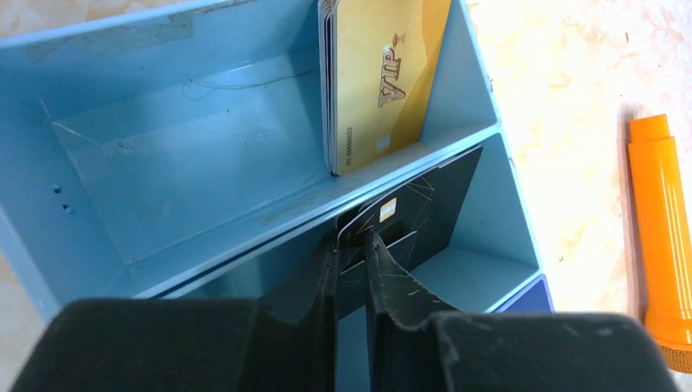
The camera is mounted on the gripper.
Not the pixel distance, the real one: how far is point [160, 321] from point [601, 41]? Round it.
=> The distance is about 38 centimetres.
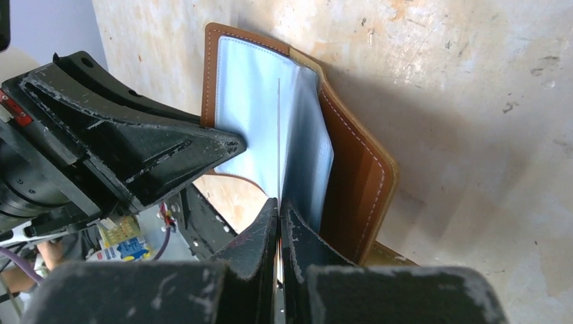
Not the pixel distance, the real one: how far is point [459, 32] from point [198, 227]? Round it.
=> The distance is about 35 centimetres.
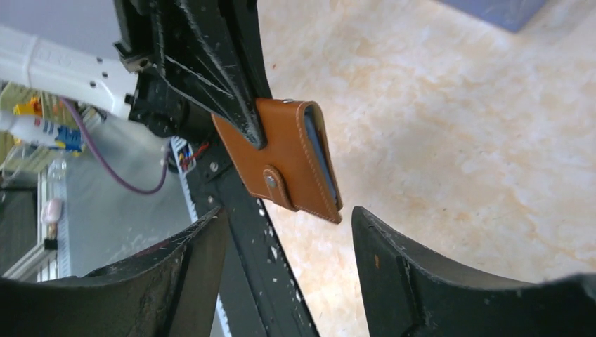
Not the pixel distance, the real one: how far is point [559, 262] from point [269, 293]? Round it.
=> The distance is about 31 centimetres.
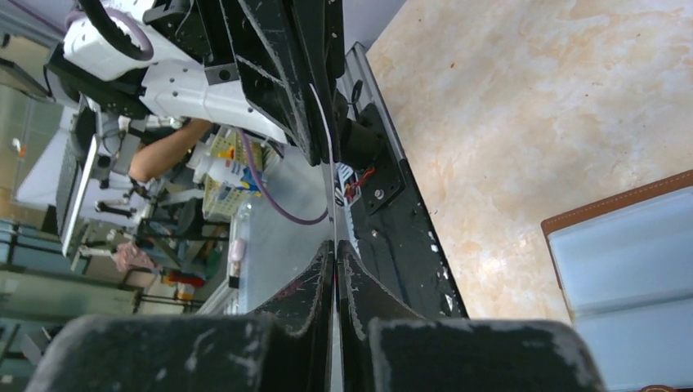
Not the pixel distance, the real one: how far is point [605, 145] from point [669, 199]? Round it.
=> The distance is about 7 centimetres.
